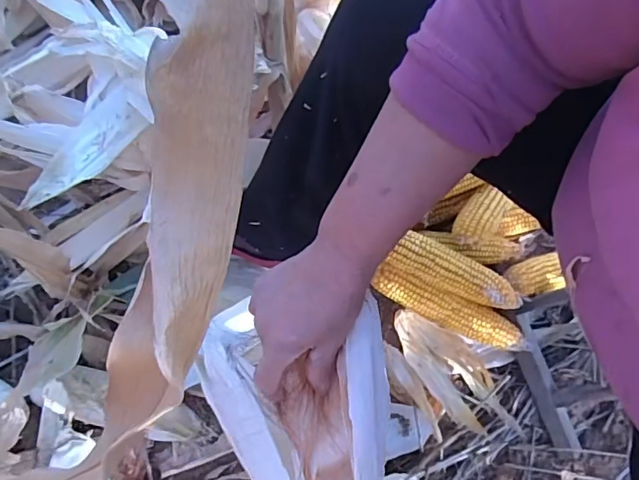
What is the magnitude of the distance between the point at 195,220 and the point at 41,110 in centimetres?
58.4

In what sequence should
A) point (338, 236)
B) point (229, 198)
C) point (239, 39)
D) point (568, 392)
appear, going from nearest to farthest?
1. point (239, 39)
2. point (229, 198)
3. point (338, 236)
4. point (568, 392)

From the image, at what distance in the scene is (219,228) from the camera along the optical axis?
23.7 cm

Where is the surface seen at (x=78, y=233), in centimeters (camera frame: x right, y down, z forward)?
(-32.1, -0.8, 65.3)

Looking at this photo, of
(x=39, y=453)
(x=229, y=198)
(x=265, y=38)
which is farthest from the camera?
(x=39, y=453)

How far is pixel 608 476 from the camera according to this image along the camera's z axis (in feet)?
2.338

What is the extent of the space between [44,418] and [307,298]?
0.499 m

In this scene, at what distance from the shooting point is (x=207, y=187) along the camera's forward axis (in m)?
0.223

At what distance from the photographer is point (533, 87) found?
1.088ft

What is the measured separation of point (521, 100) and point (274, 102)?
1.208ft

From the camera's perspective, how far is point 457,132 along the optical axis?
343 mm

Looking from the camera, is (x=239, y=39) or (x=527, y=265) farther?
(x=527, y=265)

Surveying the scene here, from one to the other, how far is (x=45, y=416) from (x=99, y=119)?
0.401 m

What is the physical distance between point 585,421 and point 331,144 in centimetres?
58.9

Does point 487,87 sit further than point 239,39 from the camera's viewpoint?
Yes

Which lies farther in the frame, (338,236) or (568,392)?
(568,392)

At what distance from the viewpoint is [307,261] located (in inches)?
15.38

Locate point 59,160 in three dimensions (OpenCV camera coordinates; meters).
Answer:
(-0.324, -0.099, 0.610)

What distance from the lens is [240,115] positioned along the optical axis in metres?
0.211

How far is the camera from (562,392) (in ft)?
2.422

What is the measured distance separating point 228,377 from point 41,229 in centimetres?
36.8

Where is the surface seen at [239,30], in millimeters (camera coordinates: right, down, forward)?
(-32, -84, 197)

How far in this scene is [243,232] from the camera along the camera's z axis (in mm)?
680
